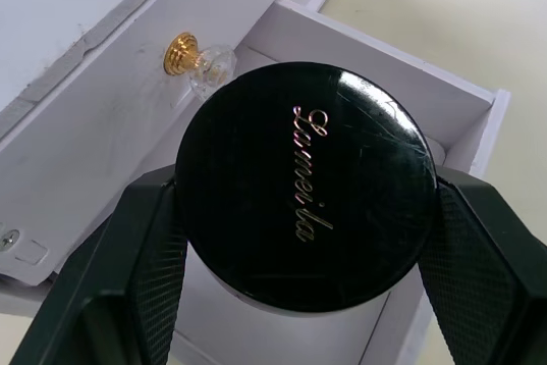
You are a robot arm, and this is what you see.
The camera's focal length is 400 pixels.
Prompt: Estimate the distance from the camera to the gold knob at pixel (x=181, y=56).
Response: 0.115 meters

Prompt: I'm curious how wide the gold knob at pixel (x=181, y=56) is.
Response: 0.010 meters

